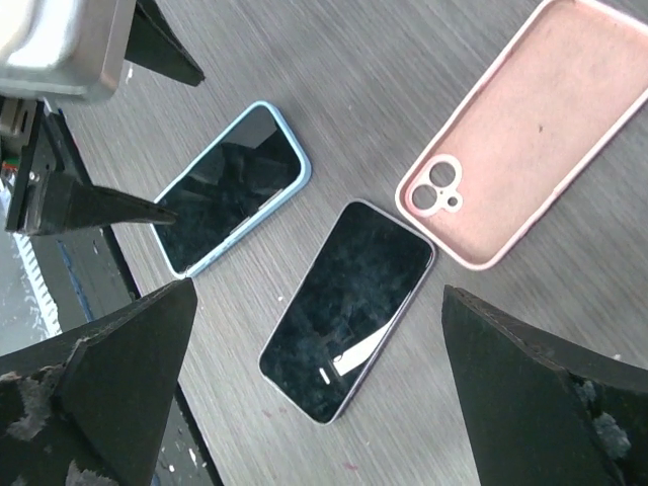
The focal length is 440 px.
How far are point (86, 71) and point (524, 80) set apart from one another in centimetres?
23.0

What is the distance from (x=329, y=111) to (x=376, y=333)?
0.16 m

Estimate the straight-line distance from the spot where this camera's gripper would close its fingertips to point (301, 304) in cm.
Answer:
16.2

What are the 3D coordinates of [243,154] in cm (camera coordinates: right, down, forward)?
(-6.2, -6.8, 33.6)

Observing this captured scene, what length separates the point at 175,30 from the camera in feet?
1.28

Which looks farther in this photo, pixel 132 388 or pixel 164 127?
pixel 164 127

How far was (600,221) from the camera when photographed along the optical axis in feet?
0.77

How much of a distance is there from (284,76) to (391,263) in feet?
0.55

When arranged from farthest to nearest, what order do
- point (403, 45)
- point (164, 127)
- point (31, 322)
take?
point (31, 322) > point (164, 127) > point (403, 45)

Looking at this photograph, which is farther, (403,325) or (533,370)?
(403,325)

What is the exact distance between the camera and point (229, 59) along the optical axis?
360 millimetres

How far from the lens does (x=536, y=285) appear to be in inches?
9.76

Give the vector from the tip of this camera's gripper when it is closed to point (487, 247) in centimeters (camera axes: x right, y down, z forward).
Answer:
(10.0, -1.5, 10.9)

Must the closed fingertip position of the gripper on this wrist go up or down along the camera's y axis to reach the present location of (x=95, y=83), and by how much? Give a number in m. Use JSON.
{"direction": "up", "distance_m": 0.061}

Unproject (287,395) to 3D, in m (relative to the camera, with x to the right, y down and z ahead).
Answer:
(-0.026, 0.108, 0.310)

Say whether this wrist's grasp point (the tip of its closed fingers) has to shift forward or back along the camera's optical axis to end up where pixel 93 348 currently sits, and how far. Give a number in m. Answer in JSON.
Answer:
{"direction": "back", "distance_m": 0.062}

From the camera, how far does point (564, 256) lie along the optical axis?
24.2 centimetres

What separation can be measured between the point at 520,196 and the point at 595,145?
45 millimetres

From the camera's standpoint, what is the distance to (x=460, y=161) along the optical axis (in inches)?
10.51

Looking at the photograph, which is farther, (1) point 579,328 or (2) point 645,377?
(1) point 579,328

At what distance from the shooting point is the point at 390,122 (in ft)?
0.96

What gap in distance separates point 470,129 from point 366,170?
0.07 meters

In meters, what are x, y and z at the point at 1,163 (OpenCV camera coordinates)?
(-0.156, -0.038, 0.210)

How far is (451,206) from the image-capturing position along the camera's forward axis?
269mm

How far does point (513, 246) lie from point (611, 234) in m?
0.05

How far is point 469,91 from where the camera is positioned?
27.0 cm

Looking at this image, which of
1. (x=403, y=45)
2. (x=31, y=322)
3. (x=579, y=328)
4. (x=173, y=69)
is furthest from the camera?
(x=31, y=322)
